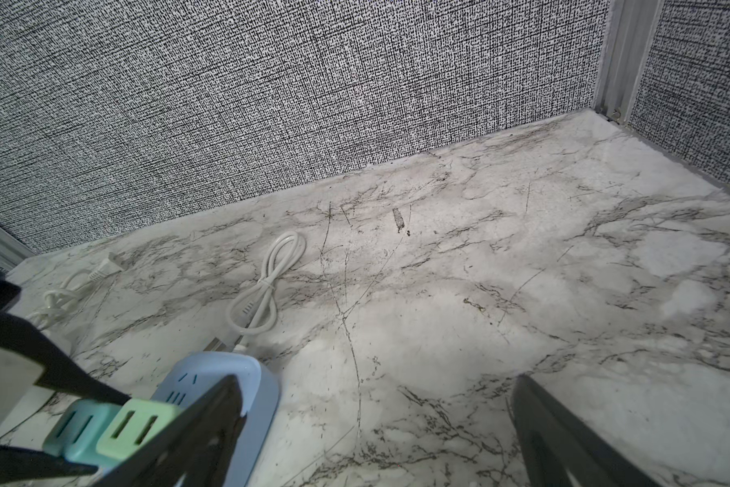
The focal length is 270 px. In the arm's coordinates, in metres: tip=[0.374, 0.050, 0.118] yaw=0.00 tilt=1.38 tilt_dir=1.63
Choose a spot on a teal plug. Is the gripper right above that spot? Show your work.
Teal plug: pixel (70, 441)
Spot straight below the gripper: (427, 478)
Offset right in the picture ≈ -0.181 m
Offset up in the picture ≈ 0.011 m
Picture right, in the arm's axes = (cos(yaw), sin(yaw)) = (cos(0.00), sin(0.00)) = (1.000, 0.000)
Picture up, in the arm's axes = (-sin(yaw), cos(yaw)) = (0.000, 1.000)
Move = offset right × picture right + offset up × picture up = -0.181 × (1.000, 0.000) + 0.011 × (0.000, 1.000) = (-0.181, 0.011) m
Goal = tip + move = (0.374, 0.050) + (-0.181, 0.011) = (0.193, 0.061) m
Distance to move = √((-0.181)² + 0.011²) = 0.181 m
Lined up (within 0.02 m)? 0.181 ≥ 0.02, so no
